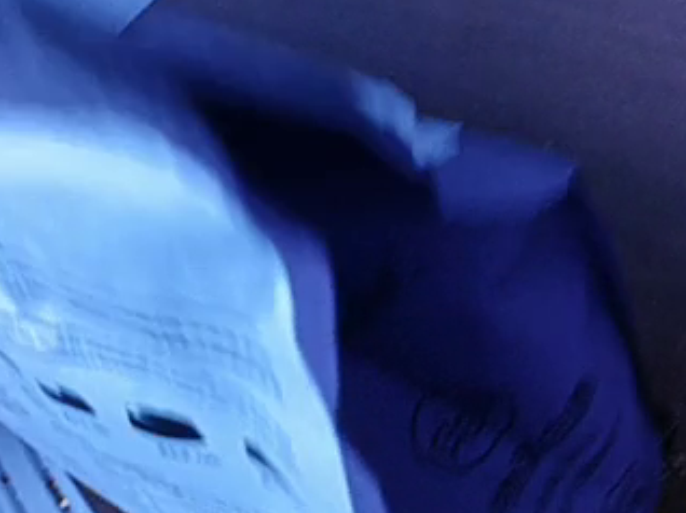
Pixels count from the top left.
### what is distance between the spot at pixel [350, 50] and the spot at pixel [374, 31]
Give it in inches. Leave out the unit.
0.9

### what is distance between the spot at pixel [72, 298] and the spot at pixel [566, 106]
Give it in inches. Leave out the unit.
13.2

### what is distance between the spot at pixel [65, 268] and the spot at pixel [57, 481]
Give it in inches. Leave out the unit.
14.6

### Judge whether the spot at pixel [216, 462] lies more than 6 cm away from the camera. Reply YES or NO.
YES

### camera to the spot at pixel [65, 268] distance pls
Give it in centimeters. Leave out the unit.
10.6

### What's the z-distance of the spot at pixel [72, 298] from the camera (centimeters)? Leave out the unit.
11.3

